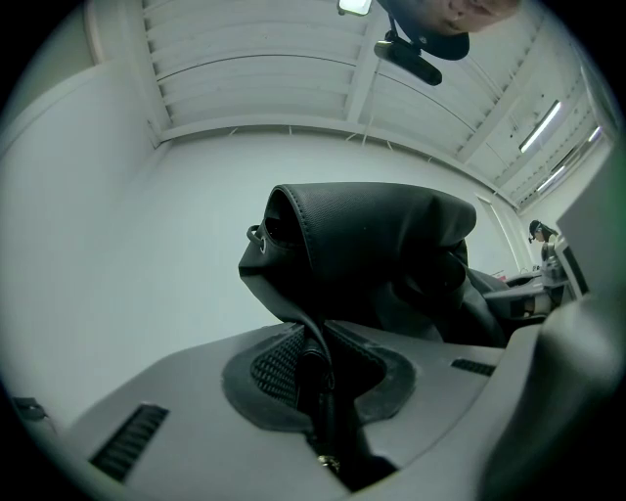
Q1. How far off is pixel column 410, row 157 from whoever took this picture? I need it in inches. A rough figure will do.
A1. 53

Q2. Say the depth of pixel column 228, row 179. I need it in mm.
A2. 868

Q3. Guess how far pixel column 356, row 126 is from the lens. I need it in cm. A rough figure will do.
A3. 110

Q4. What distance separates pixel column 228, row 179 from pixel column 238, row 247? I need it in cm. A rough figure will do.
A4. 54

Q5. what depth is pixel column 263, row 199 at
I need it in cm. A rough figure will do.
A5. 83

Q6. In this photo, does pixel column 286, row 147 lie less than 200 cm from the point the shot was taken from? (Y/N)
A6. Y.

